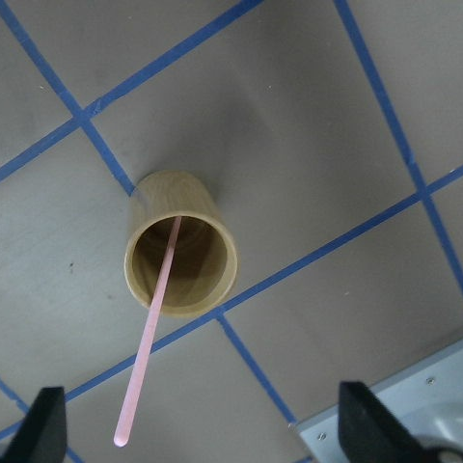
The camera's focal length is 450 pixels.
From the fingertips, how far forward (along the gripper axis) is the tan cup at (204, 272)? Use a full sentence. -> Along the gripper's pointing direction, the tan cup at (204, 272) lies ahead of the fingertips by 203 mm.
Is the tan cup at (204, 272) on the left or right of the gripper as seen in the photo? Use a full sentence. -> From the hand's current position, the tan cup at (204, 272) is to the right.
